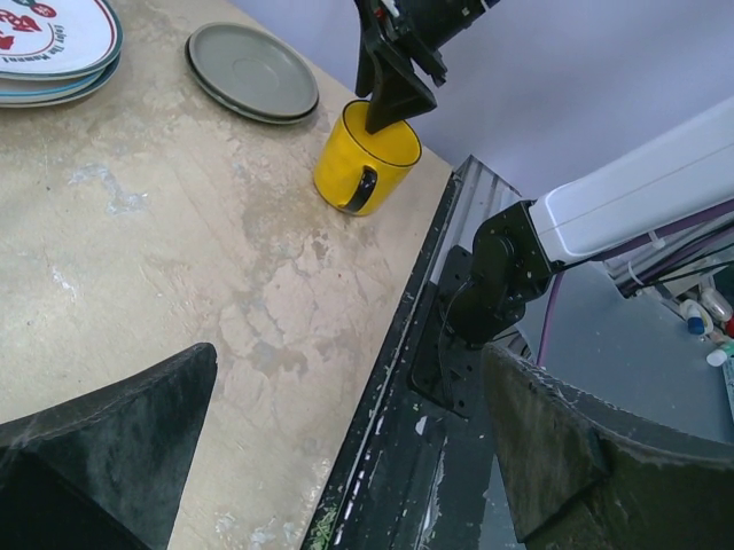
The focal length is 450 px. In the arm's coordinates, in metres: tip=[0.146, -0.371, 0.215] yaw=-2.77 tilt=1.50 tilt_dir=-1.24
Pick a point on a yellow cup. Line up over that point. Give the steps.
Yellow cup: pixel (360, 169)
Spot straight below the gripper: (218, 485)
Offset right in the picture ~ 0.061 m
Offset up in the picture ~ 0.266 m
Picture right, in the arm's axes = (cos(yaw), sin(yaw)) = (cos(-2.77), sin(-2.77)) = (-0.932, -0.363)
Picture up, in the arm's axes = (-sin(yaw), cos(yaw)) = (0.363, -0.932)
Move = offset right * picture right + offset up * picture up = 0.061 * (-0.932, -0.363) + 0.266 * (0.363, -0.932) = (0.040, -0.270) m
Goal = tip + move = (0.146, -0.371) + (0.040, -0.270) = (0.186, -0.641) m
Distance to move = sqrt(0.040**2 + (-0.270)**2) = 0.273 m
Already lined up (within 0.02 m)? 0.273 >= 0.02, so no
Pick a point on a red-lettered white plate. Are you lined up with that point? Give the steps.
Red-lettered white plate: pixel (52, 39)
Spot straight below the gripper: (218, 485)
Offset right in the picture ~ -0.214 m
Offset up in the picture ~ 0.322 m
Picture right, in the arm's axes = (cos(yaw), sin(yaw)) = (cos(-2.77), sin(-2.77)) = (-0.932, -0.363)
Picture up, in the arm's axes = (-sin(yaw), cos(yaw)) = (0.363, -0.932)
Move = offset right * picture right + offset up * picture up = -0.214 * (-0.932, -0.363) + 0.322 * (0.363, -0.932) = (0.316, -0.222) m
Goal = tip + move = (0.146, -0.371) + (0.316, -0.222) = (0.462, -0.593) m
Distance to move = sqrt(0.316**2 + (-0.222)**2) = 0.386 m
Lined up (within 0.02 m)? 0.386 >= 0.02, so no
